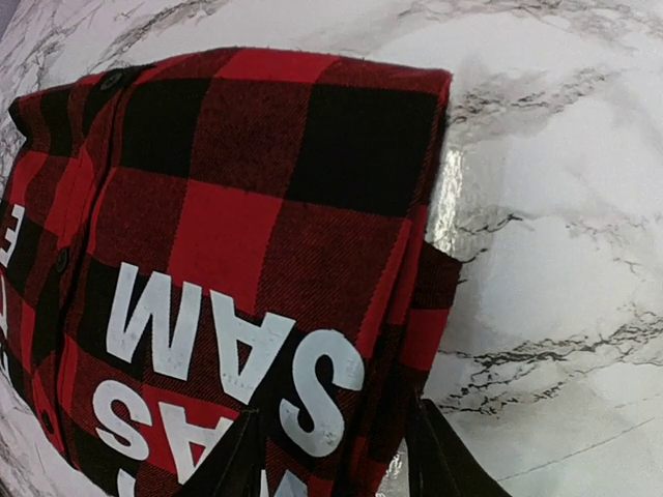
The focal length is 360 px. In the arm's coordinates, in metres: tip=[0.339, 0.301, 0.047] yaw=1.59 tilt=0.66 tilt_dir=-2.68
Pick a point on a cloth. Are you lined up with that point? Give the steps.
Cloth: at (214, 254)
Spot straight below the gripper: (328, 425)
Gap right in the picture ~ -0.037 m
Gap up in the picture ~ 0.052 m
Picture right, in the arm's axes = (cos(yaw), sin(yaw)) = (cos(1.59), sin(1.59)) = (-0.019, 1.000)
Picture up, in the arm's axes = (-sin(yaw), cos(yaw)) = (-1.000, -0.019)
Move = gap right * picture right + gap up * picture up = -0.037 * (-0.019, 1.000) + 0.052 * (-1.000, -0.019) = (-0.051, -0.038) m
New position = tip + move = (0.339, 0.301) + (-0.051, -0.038) = (0.288, 0.263) m
Length of the move = sqrt((-0.051)**2 + (-0.038)**2) = 0.064 m
Lined up (within 0.02 m)? 0.064 >= 0.02, so no
